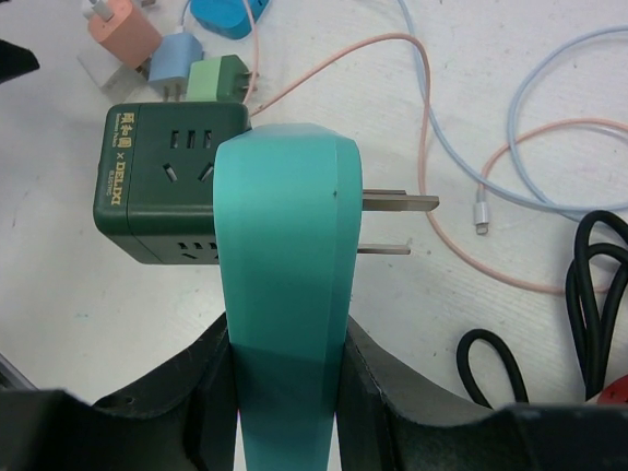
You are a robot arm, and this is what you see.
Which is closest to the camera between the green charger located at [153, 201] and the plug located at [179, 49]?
the green charger
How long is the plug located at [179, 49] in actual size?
5.7 cm
